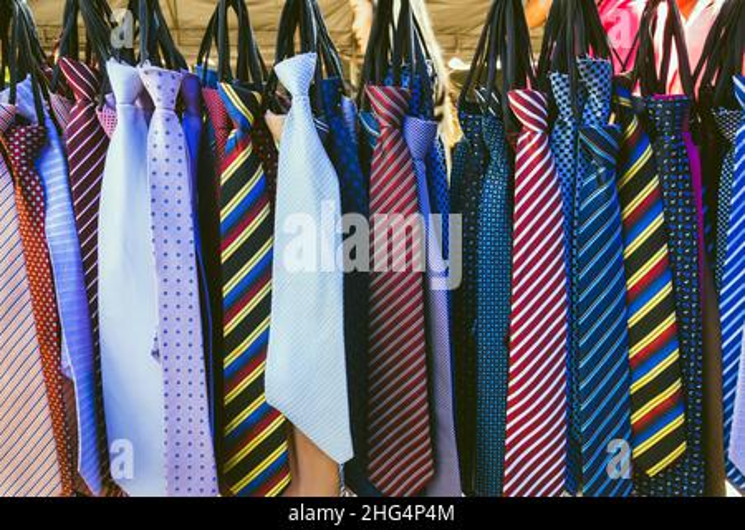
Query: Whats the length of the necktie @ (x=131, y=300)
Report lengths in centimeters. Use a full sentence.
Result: End to end, the necktie @ (x=131, y=300) spans about 49.3 cm.
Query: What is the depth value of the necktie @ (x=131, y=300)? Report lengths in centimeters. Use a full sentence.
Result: Relative to the camera, the necktie @ (x=131, y=300) sits at a depth of 119.0 cm.
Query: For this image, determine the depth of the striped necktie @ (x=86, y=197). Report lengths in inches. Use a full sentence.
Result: The estimated depth of the striped necktie @ (x=86, y=197) from the camera is 47.6 in.
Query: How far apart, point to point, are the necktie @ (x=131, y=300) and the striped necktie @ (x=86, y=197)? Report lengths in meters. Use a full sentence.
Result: The straight-line distance between the necktie @ (x=131, y=300) and the striped necktie @ (x=86, y=197) is 0.133 m.
